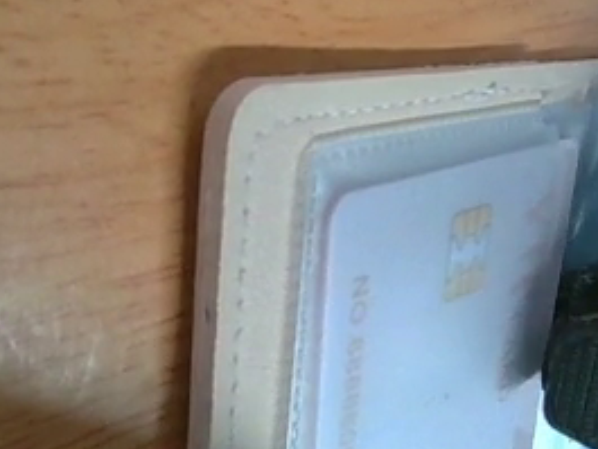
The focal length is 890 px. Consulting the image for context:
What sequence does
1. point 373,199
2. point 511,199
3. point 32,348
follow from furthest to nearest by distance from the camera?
point 511,199 > point 373,199 > point 32,348

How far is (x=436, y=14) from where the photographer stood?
0.335ft

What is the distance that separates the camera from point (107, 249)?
0.247ft

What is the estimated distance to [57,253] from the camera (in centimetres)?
7.1

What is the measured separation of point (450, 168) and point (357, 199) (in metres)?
0.017

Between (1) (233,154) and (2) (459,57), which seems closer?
(1) (233,154)

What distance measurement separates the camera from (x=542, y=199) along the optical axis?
11.9cm

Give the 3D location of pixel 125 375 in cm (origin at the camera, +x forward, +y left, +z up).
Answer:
(8.0, 1.6, -1.4)

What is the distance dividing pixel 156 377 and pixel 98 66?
0.099 ft

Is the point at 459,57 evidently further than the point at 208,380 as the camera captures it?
Yes

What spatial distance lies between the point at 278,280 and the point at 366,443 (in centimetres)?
2.8

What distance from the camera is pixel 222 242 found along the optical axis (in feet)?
0.260

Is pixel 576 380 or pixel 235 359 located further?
pixel 576 380

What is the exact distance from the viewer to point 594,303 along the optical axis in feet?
0.441

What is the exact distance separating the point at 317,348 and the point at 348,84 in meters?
0.027

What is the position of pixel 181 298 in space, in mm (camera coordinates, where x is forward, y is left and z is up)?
(83, 11, -7)

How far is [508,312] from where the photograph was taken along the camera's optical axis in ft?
0.393

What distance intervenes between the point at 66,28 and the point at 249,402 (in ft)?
0.131

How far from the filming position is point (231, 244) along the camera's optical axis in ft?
0.262

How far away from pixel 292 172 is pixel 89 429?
30mm

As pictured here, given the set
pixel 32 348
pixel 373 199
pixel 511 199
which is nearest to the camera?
pixel 32 348

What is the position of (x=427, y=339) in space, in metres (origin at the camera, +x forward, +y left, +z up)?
(0.106, -0.015, -0.014)

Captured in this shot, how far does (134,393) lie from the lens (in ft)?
0.267
